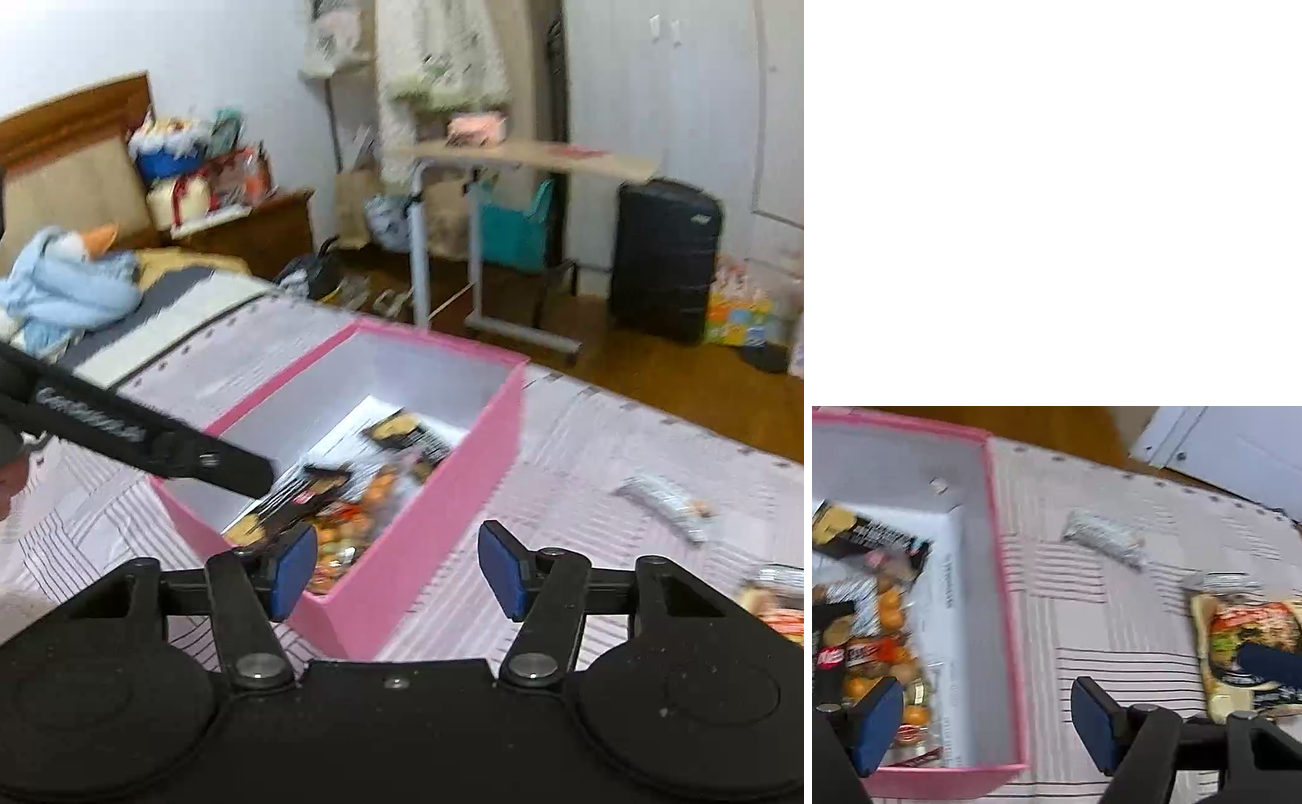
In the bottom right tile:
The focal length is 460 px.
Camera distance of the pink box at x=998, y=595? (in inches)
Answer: About 12.2 inches.
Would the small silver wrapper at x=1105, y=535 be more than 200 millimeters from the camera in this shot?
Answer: Yes.
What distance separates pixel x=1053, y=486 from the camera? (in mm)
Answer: About 544 millimeters.
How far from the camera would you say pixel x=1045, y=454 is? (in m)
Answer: About 0.593 meters.
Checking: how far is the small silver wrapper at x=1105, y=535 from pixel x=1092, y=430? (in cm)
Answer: About 115.9 centimeters.
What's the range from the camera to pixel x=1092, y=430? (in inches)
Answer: About 59.9 inches.
